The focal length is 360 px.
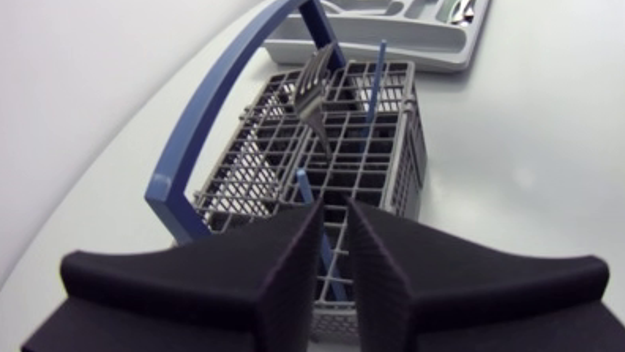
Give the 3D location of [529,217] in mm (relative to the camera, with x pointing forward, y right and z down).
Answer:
(284, 196, 45)

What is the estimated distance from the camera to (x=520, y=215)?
0.949ft

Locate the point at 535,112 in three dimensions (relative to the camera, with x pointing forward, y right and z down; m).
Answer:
(0.349, 0.256, -0.064)

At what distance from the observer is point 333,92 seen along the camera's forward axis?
0.299 meters

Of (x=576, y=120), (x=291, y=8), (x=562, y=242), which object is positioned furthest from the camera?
(x=576, y=120)

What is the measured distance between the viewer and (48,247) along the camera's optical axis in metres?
0.502

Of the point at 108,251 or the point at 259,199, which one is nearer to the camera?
the point at 259,199

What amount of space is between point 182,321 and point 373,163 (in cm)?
20.9

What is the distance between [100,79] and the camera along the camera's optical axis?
616 mm

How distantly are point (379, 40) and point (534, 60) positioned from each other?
0.244 metres

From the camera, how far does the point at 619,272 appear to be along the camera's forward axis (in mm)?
214

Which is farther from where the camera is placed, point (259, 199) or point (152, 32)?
point (152, 32)

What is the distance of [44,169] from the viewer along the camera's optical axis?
21.71 inches

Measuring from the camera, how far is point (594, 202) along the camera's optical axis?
0.261 m

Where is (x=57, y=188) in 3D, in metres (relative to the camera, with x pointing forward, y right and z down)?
(0.582, -0.504, 0.049)

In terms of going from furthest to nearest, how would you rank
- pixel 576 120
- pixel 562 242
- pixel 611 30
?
pixel 611 30
pixel 576 120
pixel 562 242

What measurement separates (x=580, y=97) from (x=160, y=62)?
790 mm

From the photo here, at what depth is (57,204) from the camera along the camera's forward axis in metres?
0.585

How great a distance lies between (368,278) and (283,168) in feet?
0.626

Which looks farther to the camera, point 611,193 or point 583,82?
point 583,82

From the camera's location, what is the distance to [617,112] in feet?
0.977

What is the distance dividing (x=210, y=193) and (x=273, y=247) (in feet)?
0.718

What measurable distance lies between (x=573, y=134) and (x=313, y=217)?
1.181 ft
